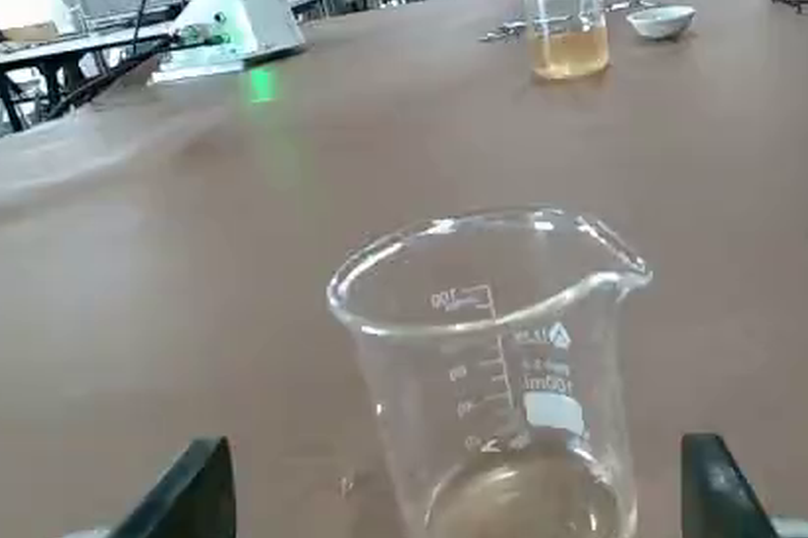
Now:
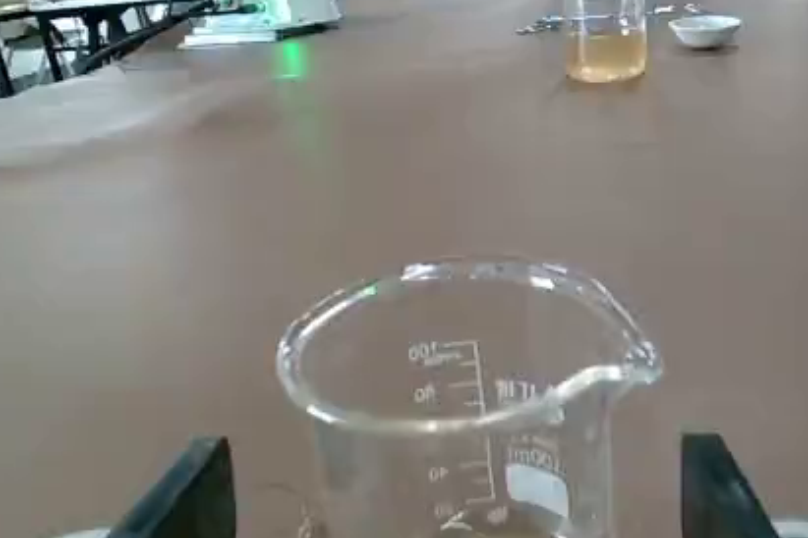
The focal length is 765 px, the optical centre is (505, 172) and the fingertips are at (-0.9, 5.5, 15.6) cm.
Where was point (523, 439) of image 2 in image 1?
[537, 366]
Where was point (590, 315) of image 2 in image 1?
[588, 244]
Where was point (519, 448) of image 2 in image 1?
[535, 377]
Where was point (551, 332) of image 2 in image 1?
[554, 267]
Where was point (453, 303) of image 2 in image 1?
[468, 254]
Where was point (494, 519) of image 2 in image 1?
[517, 444]
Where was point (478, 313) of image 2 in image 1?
[490, 260]
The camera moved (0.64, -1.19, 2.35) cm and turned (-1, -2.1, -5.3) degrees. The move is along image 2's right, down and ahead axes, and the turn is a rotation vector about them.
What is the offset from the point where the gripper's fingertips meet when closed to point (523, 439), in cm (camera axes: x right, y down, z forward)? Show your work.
In image 1: (537, 366)
Lens distortion: small
With the camera's turn undone = (537, 366) rotated by (1, 2.1, 5.3) degrees = (547, 356)
Shift in y = 356 - 439 = -83 px
Pixels from centre = 356 - 172 = 184 px
Depth = (focal length * move down - pixels from centre * move ahead) / shift = (765 * (-1.19) - 184 * 2.35) / (-83) = (-910.35 - 432.4) / (-83) = -1342.75 / (-83) = 16.2 cm
Right of the camera = (x - centre x) * depth / focal length = (523 - 505) * 16.2 / 765 = 0.4 cm
Down from the camera = (y - centre y) * depth / focal length = (439 - 172) * 16.2 / 765 = 5.7 cm
Offset = (right, down, depth) - fingertips = (0.4, 5.7, 16.2) - (-0.9, 5.5, 15.6) = (1.3, 0.2, 0.6) cm
Between the fingers? maybe
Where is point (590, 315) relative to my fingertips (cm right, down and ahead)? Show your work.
In image 1: (588, 244)
Lens distortion: small
With the camera's turn undone = (588, 244) rotated by (1, 2.1, 5.3) degrees = (610, 240)
Shift in y = 240 - 315 = -75 px
Pixels from centre = 240 - 172 = 68 px
Depth = (focal length * move down - pixels from centre * move ahead) / shift = (765 * (-1.19) - 68 * 2.35) / (-75) = (-910.35 - 159.8) / (-75) = -1070.15 / (-75) = 14.3 cm
Right of the camera = (x - centre x) * depth / focal length = (590 - 505) * 14.3 / 765 = 1.6 cm
Down from the camera = (y - centre y) * depth / focal length = (315 - 172) * 14.3 / 765 = 2.7 cm
Offset = (right, down, depth) - fingertips = (1.6, 2.7, 14.3) - (-0.9, 5.5, 15.6) = (2.5, -2.8, -1.3) cm
Between the fingers? no
